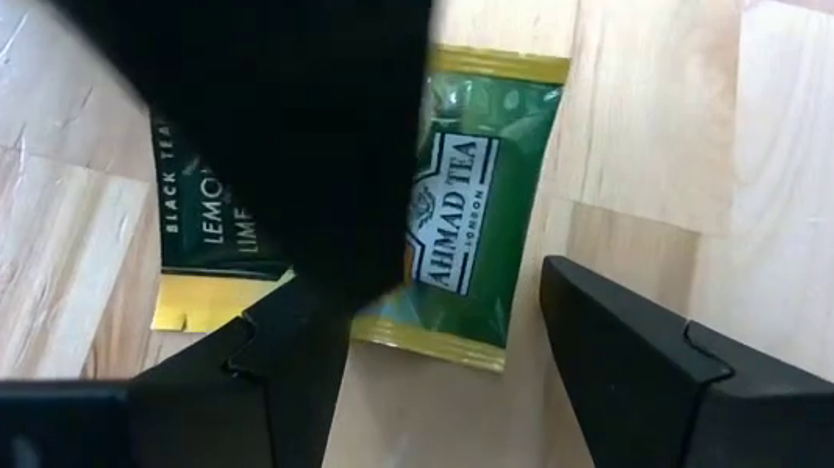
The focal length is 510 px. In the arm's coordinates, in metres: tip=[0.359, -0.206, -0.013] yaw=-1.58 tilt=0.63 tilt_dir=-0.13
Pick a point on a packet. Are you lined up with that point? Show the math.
Packet: pixel (494, 89)
Spot straight below the gripper: (456, 281)
Gap right in the picture ≈ 0.005 m
Gap up in the picture ≈ 0.035 m
Picture right, in the arm's axes = (cos(yaw), sin(yaw)) = (cos(-1.58), sin(-1.58)) = (-0.009, -1.000)
Picture up, in the arm's axes = (-sin(yaw), cos(yaw)) = (1.000, -0.009)
Move = gap right × picture right + gap up × picture up = 0.005 × (-0.009, -1.000) + 0.035 × (1.000, -0.009) = (0.035, -0.005) m
New position = tip + move = (0.359, -0.206) + (0.035, -0.005) = (0.394, -0.211) m
Length of the move = √(0.035² + (-0.005)²) = 0.035 m
Lined up (within 0.02 m)? 0.035 ≥ 0.02, so no
